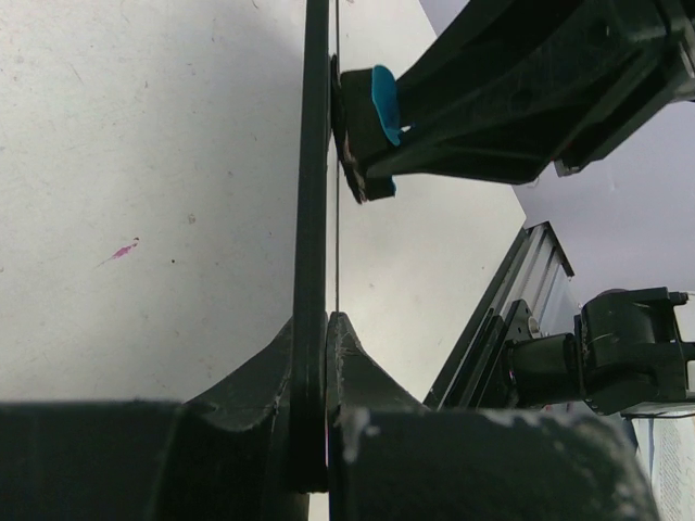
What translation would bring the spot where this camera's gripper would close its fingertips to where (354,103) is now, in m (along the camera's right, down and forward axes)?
(0.010, -0.081, 0.037)

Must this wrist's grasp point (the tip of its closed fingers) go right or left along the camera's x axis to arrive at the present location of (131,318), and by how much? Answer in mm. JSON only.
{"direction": "left", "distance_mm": 89}

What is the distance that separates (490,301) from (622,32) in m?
0.37

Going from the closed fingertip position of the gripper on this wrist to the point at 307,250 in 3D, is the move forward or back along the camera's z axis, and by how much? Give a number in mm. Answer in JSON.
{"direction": "back", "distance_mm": 58}

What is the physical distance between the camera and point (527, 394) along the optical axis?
1.420 feet

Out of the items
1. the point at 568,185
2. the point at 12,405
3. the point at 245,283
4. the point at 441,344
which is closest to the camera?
the point at 12,405

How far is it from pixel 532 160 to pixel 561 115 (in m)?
0.03

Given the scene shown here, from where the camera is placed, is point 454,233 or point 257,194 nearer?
point 257,194

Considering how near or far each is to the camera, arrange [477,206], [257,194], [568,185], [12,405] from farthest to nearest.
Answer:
1. [568,185]
2. [477,206]
3. [257,194]
4. [12,405]

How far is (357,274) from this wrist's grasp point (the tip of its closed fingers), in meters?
0.19

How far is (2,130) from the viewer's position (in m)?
0.19

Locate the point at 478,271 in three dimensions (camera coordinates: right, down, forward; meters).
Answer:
(0.135, 0.012, 0.486)

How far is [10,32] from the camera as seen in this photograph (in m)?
0.21

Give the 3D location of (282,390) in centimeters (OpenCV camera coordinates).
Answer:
(-1.2, 2.3, 8.4)

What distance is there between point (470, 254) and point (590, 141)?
0.29 m

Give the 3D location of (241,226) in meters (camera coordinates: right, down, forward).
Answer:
(-0.061, -0.020, 0.272)

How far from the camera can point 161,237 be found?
0.23 meters

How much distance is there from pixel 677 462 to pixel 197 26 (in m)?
0.90

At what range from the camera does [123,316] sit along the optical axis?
20.6 cm

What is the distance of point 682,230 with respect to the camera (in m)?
0.60

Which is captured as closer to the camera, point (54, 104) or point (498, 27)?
point (498, 27)

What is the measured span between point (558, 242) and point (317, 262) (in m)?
0.68

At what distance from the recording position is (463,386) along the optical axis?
39.5 cm

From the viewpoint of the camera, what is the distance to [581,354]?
39.5cm

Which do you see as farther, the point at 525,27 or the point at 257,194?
the point at 257,194

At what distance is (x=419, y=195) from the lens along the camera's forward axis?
1.443 feet

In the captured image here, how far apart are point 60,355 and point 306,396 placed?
0.14 meters
